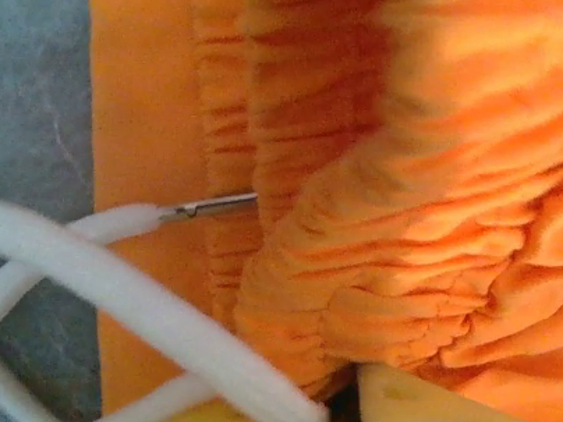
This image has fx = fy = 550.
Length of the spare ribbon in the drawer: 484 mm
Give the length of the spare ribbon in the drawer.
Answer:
484 mm
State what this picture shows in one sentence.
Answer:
A thick white cord with a thin metal piece at its end lies against gathered orange fabric.
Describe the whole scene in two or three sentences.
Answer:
Bright orange fabric, bunched into many folds, fills most of the view over a grey surface. A thick white cord loops in from the left, and a slim metal piece at its end reaches into the gathers. Yellowish pieces show along the bottom edge.
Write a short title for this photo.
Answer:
White cord and gathered orange fabric
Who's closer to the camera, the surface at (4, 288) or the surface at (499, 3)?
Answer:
surface at (499, 3)
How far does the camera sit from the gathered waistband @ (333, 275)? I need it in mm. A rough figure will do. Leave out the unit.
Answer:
84
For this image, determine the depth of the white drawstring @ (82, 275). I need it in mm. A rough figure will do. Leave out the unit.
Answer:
78
